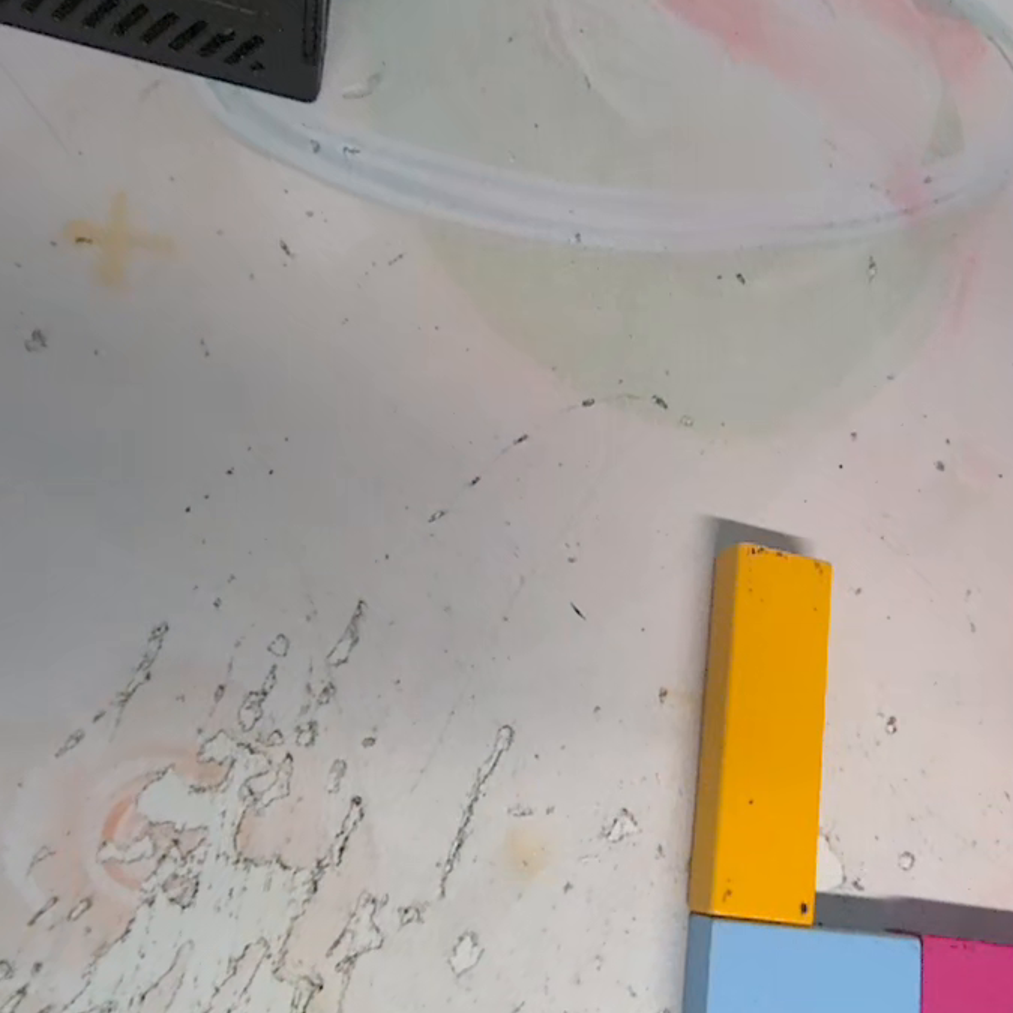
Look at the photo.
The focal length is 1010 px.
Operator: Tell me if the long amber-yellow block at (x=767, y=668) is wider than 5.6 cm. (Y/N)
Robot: N
